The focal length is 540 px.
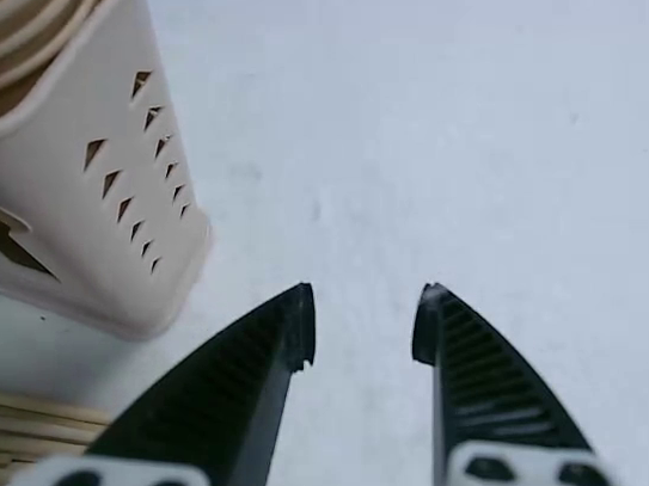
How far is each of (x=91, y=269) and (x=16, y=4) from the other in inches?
3.75

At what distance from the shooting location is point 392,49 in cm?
34.1

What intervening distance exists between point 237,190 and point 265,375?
19.7 centimetres

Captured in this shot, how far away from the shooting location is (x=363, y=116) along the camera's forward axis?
12.47 inches

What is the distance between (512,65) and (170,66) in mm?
213

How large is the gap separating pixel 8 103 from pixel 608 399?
26.2 cm

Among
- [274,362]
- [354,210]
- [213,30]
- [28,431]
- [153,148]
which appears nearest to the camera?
[274,362]

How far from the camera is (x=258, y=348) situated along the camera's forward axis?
11.3 cm

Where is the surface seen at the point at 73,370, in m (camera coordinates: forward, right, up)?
(0.245, -0.110, -0.056)

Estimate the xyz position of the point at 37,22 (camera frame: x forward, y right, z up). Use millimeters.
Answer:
(114, -59, 46)

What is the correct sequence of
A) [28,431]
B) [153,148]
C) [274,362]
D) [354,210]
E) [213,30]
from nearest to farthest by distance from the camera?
1. [274,362]
2. [153,148]
3. [28,431]
4. [354,210]
5. [213,30]

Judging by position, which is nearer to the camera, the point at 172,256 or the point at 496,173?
the point at 172,256

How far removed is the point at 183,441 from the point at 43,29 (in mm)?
89

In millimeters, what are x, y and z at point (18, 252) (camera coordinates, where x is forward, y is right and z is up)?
(188, -103, -3)

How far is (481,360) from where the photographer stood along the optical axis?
0.344ft

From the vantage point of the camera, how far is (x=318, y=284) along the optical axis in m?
0.269

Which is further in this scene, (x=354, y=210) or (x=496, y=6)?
(x=496, y=6)

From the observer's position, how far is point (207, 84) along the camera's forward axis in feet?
1.054

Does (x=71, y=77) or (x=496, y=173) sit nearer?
(x=71, y=77)

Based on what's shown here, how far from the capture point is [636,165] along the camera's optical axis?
0.311 meters

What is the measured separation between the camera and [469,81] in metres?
0.333

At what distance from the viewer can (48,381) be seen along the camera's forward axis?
243 mm

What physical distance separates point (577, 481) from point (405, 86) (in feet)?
0.937
